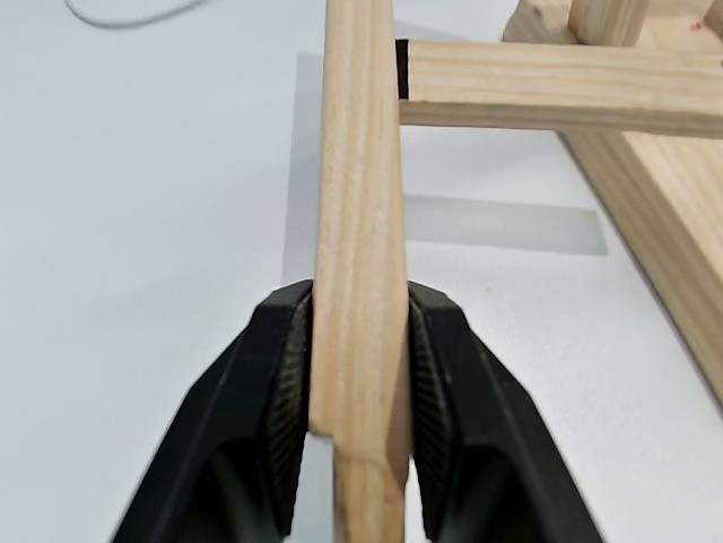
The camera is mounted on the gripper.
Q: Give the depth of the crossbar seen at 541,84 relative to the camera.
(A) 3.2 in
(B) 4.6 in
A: (B) 4.6 in
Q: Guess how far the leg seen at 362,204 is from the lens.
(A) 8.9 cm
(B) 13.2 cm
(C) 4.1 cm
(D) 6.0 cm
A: (A) 8.9 cm
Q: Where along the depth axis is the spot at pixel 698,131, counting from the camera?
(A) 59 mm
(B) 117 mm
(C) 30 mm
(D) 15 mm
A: (B) 117 mm
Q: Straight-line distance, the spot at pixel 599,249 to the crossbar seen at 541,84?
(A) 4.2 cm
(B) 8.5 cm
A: (B) 8.5 cm
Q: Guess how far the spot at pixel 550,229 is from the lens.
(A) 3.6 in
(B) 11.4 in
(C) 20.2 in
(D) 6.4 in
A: (D) 6.4 in
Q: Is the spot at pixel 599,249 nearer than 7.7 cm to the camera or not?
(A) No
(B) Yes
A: (A) No
